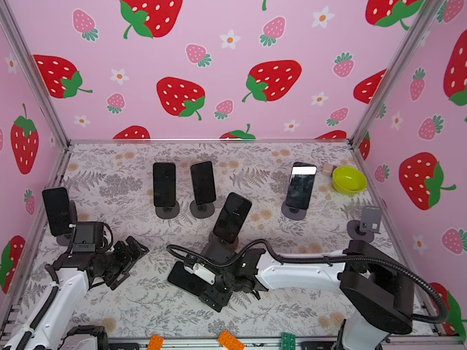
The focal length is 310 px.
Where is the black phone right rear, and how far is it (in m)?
(302, 177), 0.958 m
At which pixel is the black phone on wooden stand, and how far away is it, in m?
(229, 223), 1.022 m
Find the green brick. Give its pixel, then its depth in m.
(288, 341), 0.768 m
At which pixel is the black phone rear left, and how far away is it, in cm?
(165, 177), 95.5 cm
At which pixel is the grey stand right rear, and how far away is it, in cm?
(294, 214), 102.2 cm
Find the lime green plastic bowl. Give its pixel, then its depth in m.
(348, 180), 1.104 m
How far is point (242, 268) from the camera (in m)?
0.643
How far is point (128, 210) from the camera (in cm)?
103.8
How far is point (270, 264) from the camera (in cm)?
59.7
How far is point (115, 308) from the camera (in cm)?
83.4
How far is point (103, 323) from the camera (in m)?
0.813
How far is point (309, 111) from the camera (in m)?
1.165
